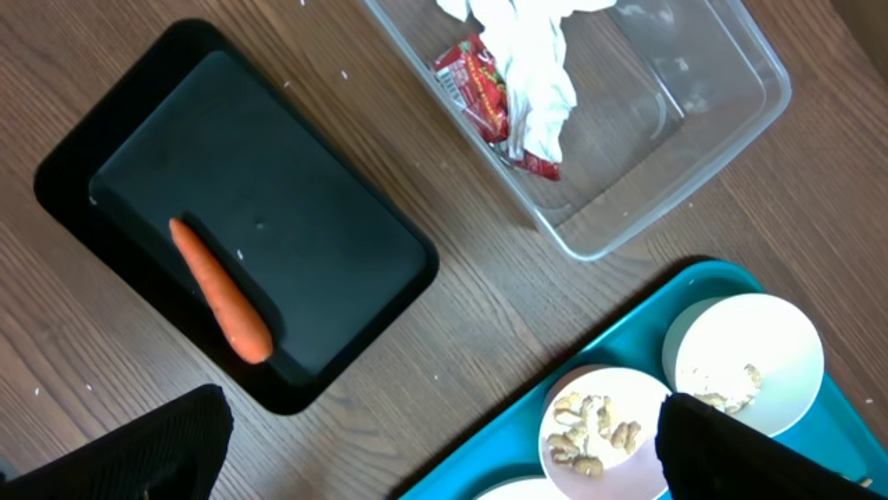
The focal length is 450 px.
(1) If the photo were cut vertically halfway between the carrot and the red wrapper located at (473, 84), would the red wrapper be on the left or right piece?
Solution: right
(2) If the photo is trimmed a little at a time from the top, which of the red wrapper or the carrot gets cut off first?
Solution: the red wrapper
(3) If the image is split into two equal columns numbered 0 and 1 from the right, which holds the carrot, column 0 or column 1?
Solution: column 1
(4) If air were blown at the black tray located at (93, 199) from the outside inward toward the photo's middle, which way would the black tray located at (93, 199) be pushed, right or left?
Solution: right
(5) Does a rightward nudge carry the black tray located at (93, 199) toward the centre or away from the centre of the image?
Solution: toward the centre
